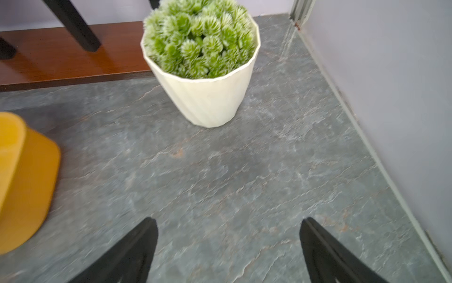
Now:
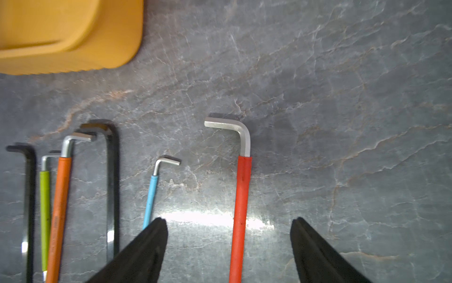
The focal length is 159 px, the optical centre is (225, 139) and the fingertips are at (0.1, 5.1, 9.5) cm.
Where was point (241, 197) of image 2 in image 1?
out of view
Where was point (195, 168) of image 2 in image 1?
out of view
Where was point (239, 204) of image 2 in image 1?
out of view
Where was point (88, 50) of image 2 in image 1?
out of view
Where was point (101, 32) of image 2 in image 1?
out of view
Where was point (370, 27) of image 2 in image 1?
[222, 182]
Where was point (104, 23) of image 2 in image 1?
out of view
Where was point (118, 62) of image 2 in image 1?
[15, 244]
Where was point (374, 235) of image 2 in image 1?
out of view
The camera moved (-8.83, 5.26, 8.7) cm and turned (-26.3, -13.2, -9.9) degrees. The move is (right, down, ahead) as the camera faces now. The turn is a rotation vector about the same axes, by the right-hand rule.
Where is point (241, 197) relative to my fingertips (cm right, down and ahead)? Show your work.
In image 1: out of view, so can't triangulate
Estimated depth ≈ 16.3 cm
Right of the camera ≈ 1.6 cm
Down from the camera ≈ 5.6 cm
From the fingertips = (right, down, depth) - fingertips = (1.6, 5.6, 16.3) - (0.1, 5.1, 9.5) = (1.5, 0.5, 6.8) cm
Between the fingers? no
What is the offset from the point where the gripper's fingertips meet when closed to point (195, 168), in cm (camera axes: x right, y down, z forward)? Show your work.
In image 1: out of view, so can't triangulate
Estimated depth ≈ 17.9 cm
Right of the camera ≈ -3.4 cm
Down from the camera ≈ 3.1 cm
From the fingertips = (right, down, depth) - fingertips = (-3.4, 3.1, 17.9) - (0.1, 5.1, 9.5) = (-3.5, -2.0, 8.4) cm
Between the fingers? no
